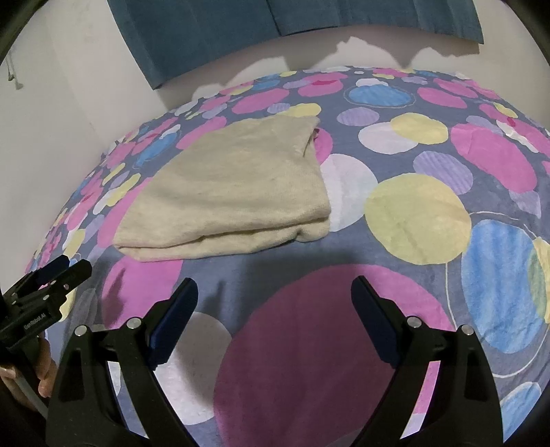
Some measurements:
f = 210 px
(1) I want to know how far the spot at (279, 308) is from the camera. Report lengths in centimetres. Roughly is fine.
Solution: 13 centimeters.
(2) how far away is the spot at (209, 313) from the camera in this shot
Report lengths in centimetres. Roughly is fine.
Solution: 14 centimeters.
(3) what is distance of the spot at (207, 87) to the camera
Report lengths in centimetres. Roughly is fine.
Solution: 68 centimeters.
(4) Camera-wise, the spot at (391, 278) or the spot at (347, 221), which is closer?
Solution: The spot at (391, 278).
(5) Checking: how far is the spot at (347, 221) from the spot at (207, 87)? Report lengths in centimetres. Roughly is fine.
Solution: 81 centimeters.
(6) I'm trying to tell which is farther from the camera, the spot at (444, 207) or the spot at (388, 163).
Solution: The spot at (388, 163).
